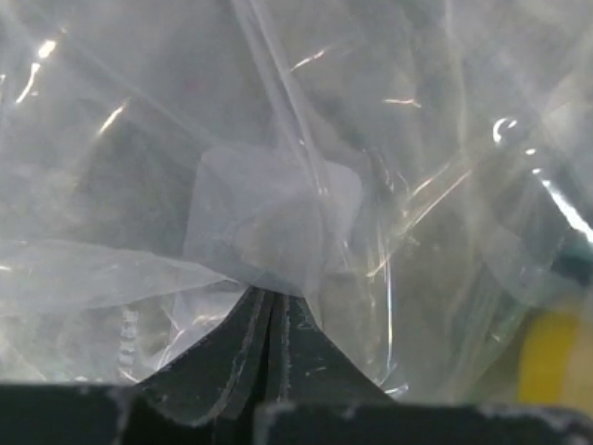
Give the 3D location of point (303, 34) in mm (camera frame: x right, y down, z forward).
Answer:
(1, -39, 121)

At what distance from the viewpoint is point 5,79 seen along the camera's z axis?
0.112 m

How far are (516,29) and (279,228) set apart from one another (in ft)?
0.235

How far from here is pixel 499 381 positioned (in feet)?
0.581

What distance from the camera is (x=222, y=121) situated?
0.416ft

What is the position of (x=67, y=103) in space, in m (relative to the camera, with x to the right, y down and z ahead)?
(-0.046, -0.024, 0.117)

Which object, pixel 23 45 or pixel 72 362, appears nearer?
pixel 23 45

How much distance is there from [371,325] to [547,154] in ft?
0.218

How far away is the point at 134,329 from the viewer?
0.151 meters

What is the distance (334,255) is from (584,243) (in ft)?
0.237

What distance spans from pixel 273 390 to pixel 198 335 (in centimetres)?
8.0

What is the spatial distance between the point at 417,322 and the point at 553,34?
0.276 feet

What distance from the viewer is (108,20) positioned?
4.36 inches

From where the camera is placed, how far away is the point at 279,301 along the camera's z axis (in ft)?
0.409

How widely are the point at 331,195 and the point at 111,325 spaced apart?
65 millimetres

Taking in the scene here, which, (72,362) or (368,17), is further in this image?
(72,362)

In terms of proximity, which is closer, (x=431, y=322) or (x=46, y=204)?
(x=46, y=204)

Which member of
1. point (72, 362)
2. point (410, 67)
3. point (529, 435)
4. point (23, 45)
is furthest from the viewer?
point (72, 362)

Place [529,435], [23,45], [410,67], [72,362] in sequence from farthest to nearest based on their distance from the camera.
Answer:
1. [72,362]
2. [410,67]
3. [23,45]
4. [529,435]

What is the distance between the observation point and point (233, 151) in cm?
13.1

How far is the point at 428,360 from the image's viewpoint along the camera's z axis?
17.5 centimetres

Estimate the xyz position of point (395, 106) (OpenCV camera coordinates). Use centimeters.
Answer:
(2.3, -2.7, 13.4)

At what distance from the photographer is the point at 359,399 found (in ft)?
0.250
